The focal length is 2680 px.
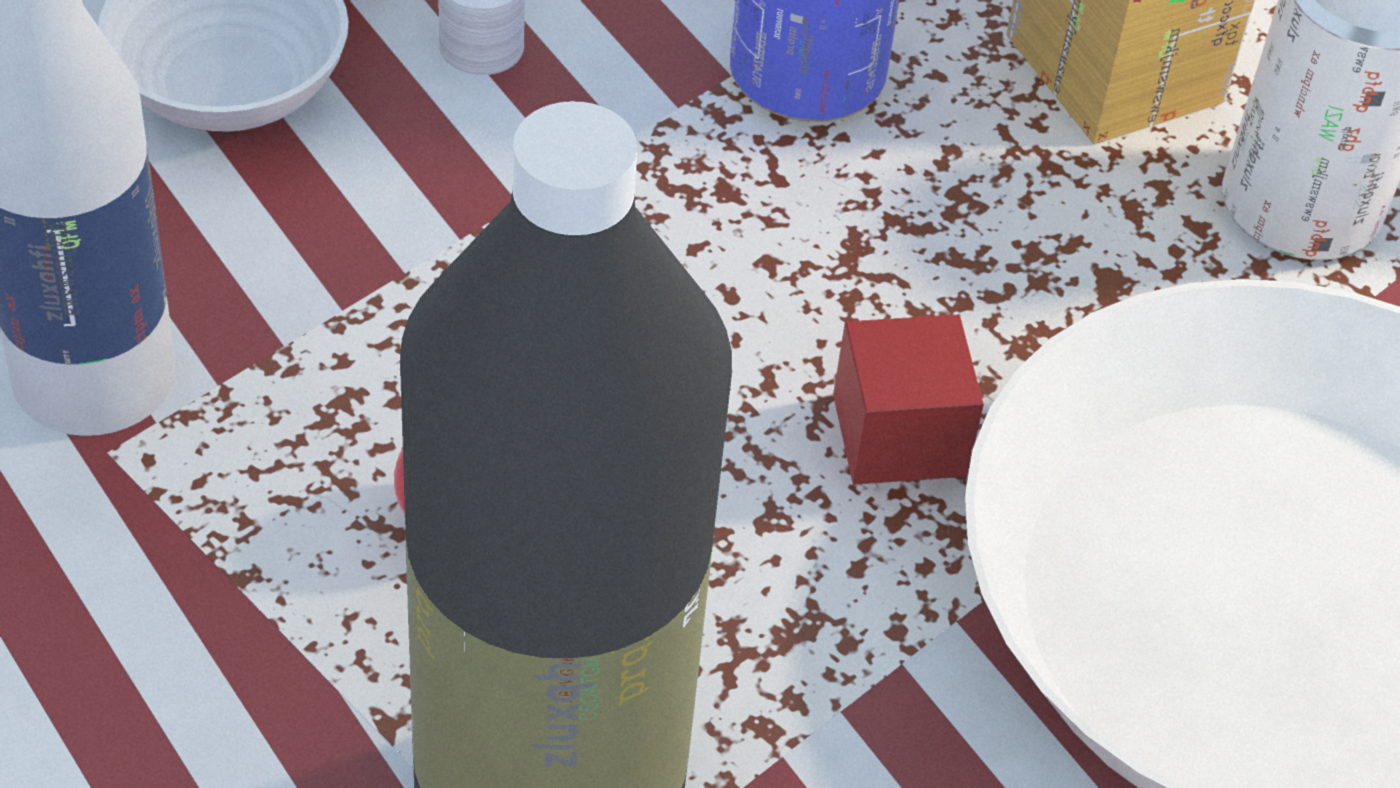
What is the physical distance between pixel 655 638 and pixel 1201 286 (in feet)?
1.10

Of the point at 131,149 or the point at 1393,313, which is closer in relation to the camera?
the point at 131,149

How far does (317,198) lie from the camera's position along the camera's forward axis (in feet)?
3.48

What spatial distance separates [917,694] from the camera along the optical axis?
36.51 inches

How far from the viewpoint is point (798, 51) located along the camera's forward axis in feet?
3.51

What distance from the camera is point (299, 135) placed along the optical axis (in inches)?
42.55

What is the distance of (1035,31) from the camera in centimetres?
112.0

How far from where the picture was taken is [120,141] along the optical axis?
0.88 meters

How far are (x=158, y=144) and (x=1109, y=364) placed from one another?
1.270ft

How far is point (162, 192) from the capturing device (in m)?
1.06

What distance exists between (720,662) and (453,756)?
0.15 metres

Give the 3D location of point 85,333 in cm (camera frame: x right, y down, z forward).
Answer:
(-21.4, -2.1, 93.4)

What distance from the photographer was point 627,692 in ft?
2.51

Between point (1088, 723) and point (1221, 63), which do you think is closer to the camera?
point (1088, 723)

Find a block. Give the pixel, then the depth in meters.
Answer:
[907, 399], 0.955 meters

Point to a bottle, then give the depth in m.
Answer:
(561, 481), 0.681 m

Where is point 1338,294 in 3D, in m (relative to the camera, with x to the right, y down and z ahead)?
(0.238, -0.037, 0.999)

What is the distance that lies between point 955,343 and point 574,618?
0.29m

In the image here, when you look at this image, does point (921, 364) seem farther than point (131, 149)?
Yes
